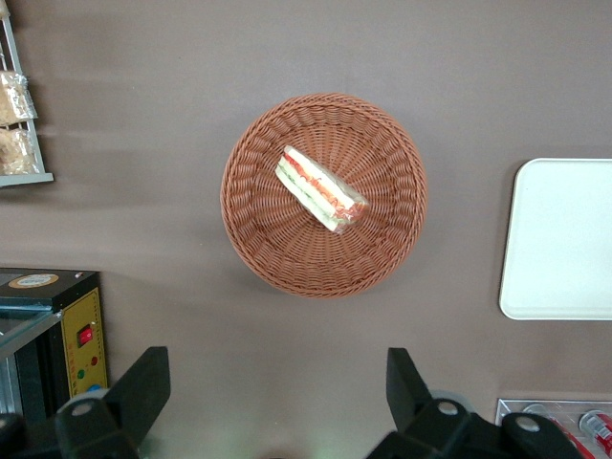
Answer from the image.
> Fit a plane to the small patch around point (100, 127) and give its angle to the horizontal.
0 degrees
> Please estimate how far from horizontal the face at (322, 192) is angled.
43 degrees
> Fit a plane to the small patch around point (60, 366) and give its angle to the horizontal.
70 degrees
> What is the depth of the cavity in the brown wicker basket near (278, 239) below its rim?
4.7 cm
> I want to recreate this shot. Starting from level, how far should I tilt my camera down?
78 degrees
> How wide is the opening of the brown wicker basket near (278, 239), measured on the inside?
27.4 cm
